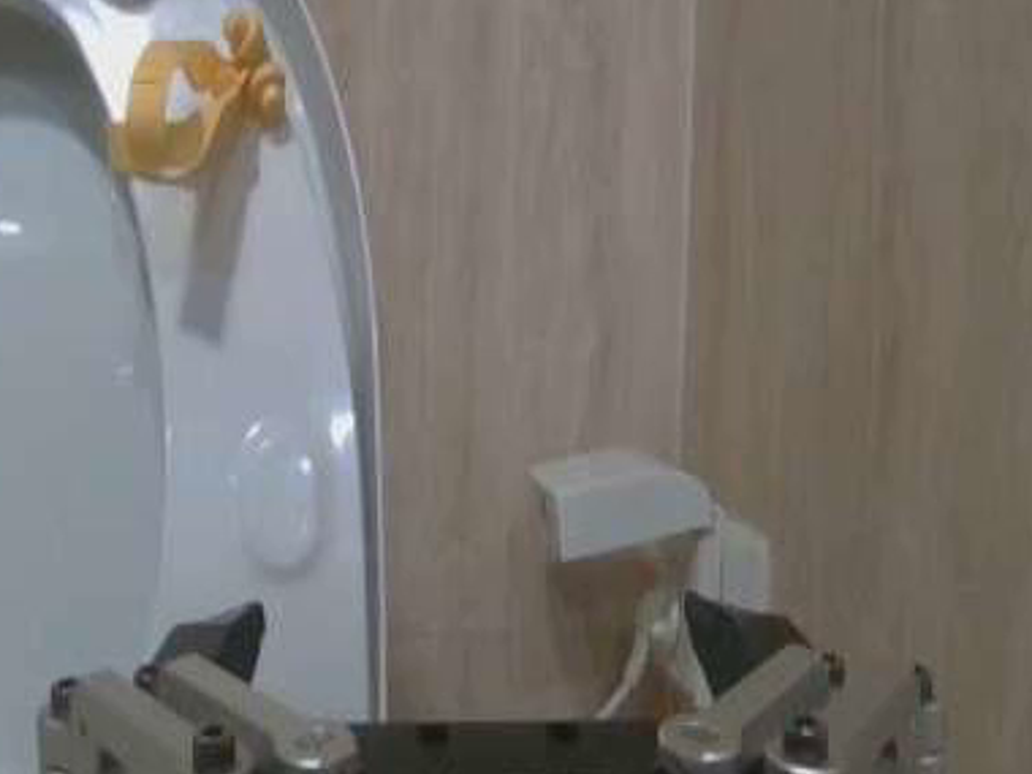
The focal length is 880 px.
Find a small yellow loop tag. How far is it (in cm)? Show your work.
Location: (240, 85)
Endpoints: (109, 134), (278, 66)
Apparent span = √((278 − 109)² + (134 − 66)²) = 182 px
Real span ≈ 7.3 cm
Depth = focal length × real span / apparent span = 880 × 7.3 / 182 = 35.3 cm
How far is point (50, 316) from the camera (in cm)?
40.8
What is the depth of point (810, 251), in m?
0.64
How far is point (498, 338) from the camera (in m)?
0.69
